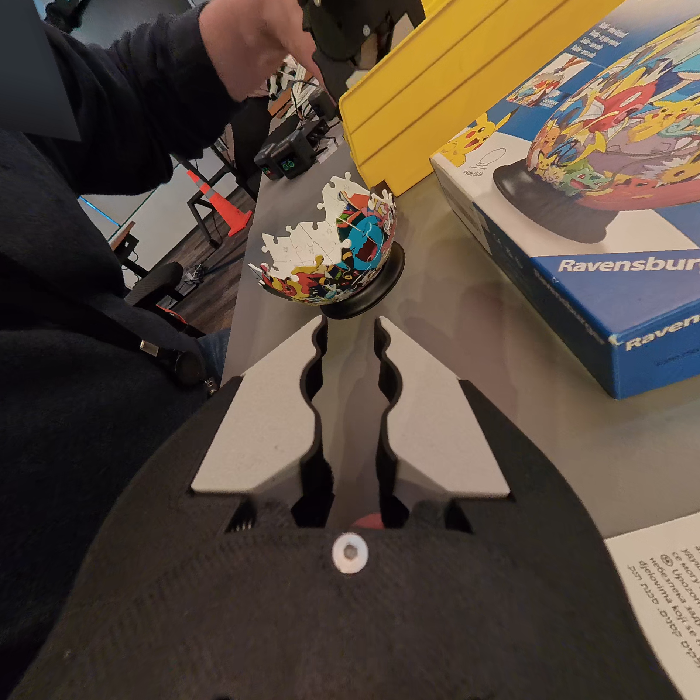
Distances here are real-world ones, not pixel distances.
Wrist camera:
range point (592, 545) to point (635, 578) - 7.2 centimeters
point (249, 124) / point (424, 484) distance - 228.4 centimeters
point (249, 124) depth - 178.4 centimeters
